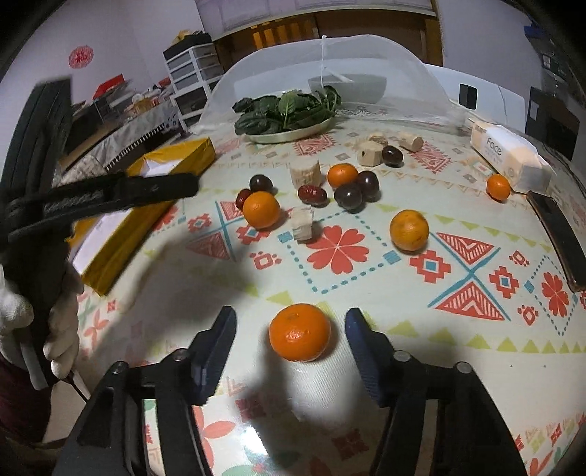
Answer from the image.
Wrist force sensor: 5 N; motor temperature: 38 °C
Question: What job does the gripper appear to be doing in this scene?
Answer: Picking up an orange fruit

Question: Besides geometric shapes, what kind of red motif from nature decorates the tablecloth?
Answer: Flowers

Question: From the camera, how far is point x=212, y=299?
Answer: Approximately 17.8 centimeters.

Question: Looking at this photo, what's the depth of point x=238, y=238?
Answer: 21.9 centimeters from the camera.

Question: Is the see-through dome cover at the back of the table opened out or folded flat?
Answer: The dome cover is opened out.

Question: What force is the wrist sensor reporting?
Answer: 5 N

Question: Estimate the camera's range to the tangerine at pixel x=300, y=337.
Answer: 11.4 centimeters, roughly.

Question: Point x=265, y=298 or point x=306, y=378, which one's closer?
Answer: The closer one is point x=306, y=378.

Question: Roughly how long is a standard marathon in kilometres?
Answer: About 42 kilometres

